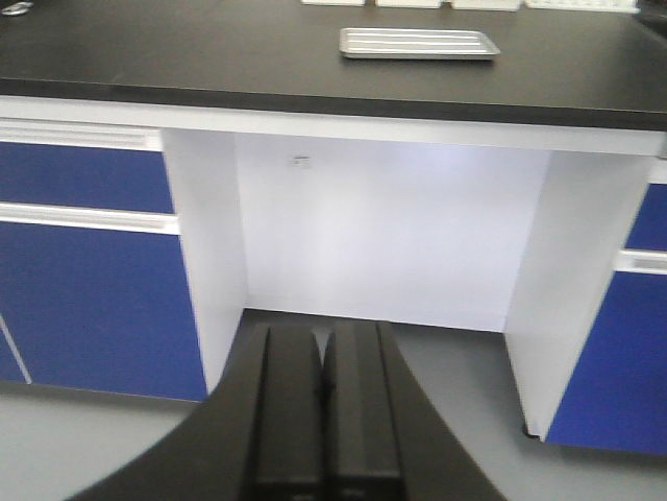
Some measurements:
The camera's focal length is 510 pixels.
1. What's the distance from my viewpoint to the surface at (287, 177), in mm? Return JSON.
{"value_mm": 1123}
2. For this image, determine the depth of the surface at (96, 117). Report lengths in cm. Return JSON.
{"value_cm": 71.1}
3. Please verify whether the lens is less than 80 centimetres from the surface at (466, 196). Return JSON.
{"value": false}
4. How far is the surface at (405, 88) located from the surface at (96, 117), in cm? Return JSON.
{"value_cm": 42.2}
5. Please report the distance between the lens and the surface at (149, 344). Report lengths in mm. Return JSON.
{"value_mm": 976}
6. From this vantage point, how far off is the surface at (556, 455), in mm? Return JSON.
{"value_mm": 1022}
